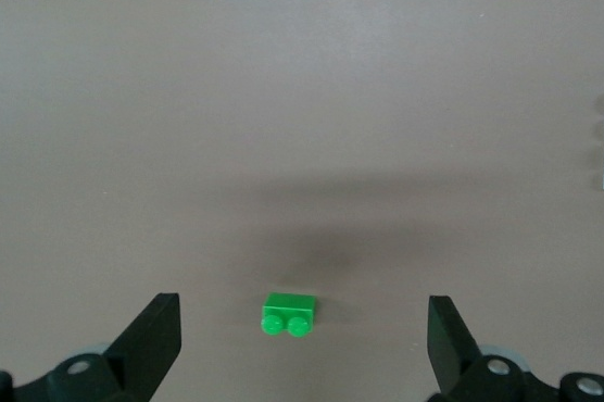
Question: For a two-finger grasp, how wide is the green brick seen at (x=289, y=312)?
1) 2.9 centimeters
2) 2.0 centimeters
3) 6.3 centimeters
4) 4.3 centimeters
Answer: 3)

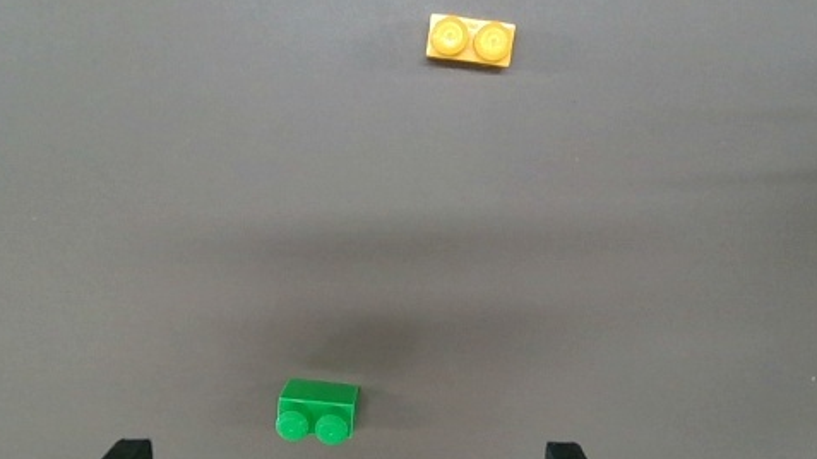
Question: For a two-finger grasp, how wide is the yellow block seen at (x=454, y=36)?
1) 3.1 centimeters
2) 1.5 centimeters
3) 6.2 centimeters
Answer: 1)

